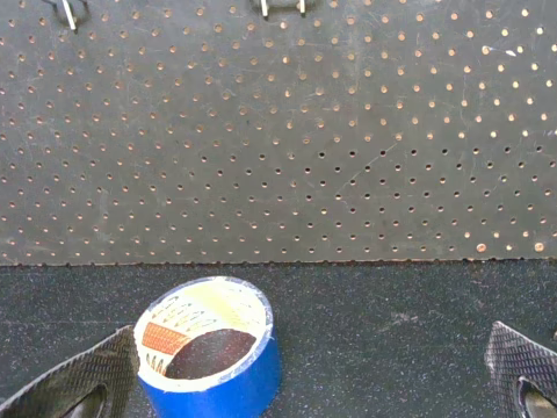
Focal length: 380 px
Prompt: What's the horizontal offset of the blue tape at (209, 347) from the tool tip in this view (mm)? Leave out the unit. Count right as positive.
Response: -80

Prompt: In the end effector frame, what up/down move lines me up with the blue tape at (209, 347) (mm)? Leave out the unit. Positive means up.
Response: -151

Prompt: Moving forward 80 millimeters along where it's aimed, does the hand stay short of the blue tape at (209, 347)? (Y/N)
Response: Y.

